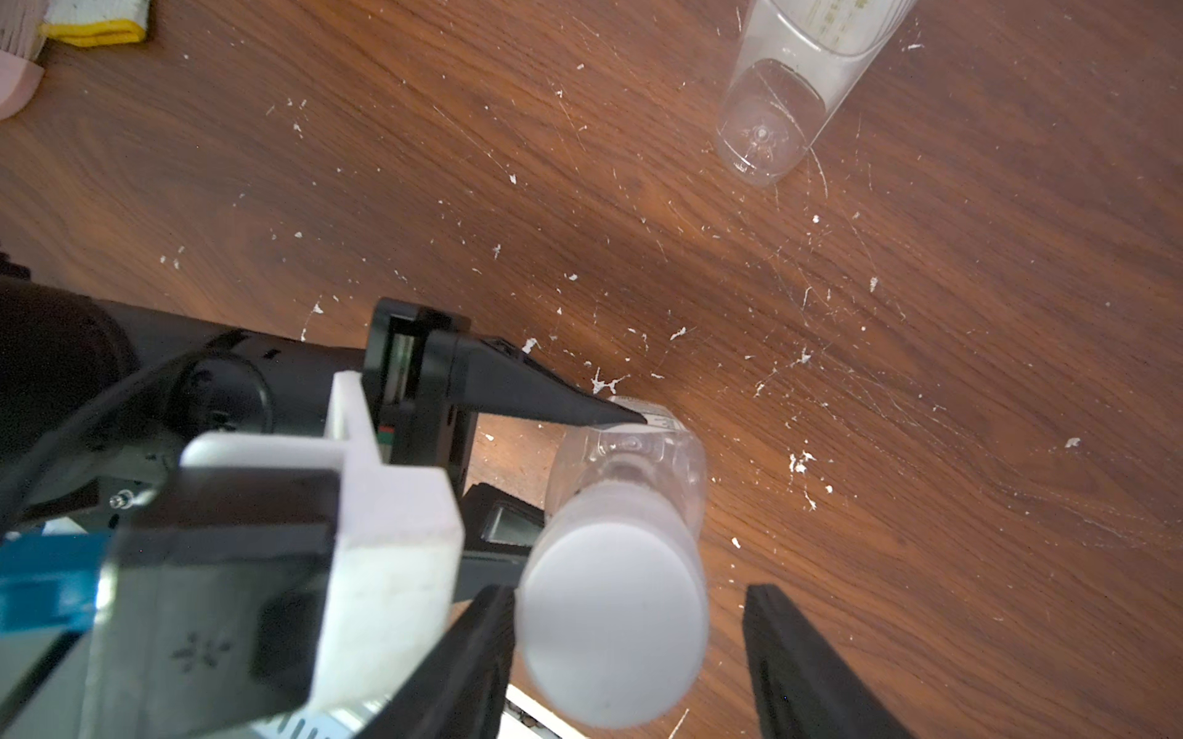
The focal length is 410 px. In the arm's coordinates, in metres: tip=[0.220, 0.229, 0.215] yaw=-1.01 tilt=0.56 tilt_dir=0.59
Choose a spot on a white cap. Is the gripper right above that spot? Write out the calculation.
White cap: pixel (613, 624)
Going straight down, the gripper lands at: (614, 607)
Offset right in the image ≈ 0.000 m
Offset up in the image ≈ 0.004 m
Image right, in the arm's axes = (cos(yaw), sin(yaw)) = (cos(-1.01), sin(-1.01)) = (0.532, -0.847)
Image up, in the arm's axes = (-sin(yaw), cos(yaw)) = (0.847, 0.532)
Move = offset right * image right + offset up * image up = 0.000 * (0.532, -0.847) + 0.004 * (0.847, 0.532) = (0.003, 0.002) m
Target = tip + move = (0.220, 0.229) + (0.003, 0.002) = (0.223, 0.231) m
Distance to move = sqrt(0.003^2 + 0.002^2) = 0.004 m
Lined up (within 0.02 m)? 0.004 < 0.02, so yes
